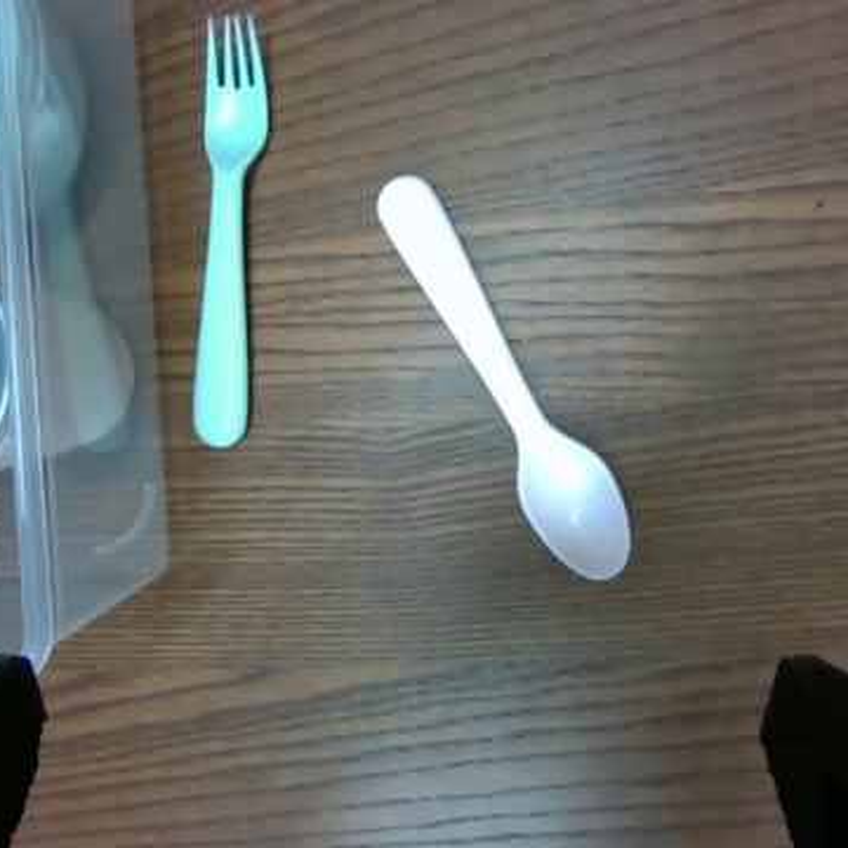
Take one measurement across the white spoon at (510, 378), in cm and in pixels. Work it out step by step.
Actual size ≈ 15.8 cm
Opposite edges: (410, 177), (609, 575)
Apparent size = √((609 − 410)² + (575 − 177)²) = 445 px
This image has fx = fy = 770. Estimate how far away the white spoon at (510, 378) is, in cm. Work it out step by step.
Distance from the camera = focal length × actual size / apparent size = 770 × 15.8 / 445 = 27.3 cm
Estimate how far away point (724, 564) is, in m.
0.266
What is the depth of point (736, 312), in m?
0.263
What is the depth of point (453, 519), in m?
0.285
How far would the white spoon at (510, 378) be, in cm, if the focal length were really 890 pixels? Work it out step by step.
Distance from the camera = focal length × actual size / apparent size = 890 × 15.8 / 445 = 31.6 cm
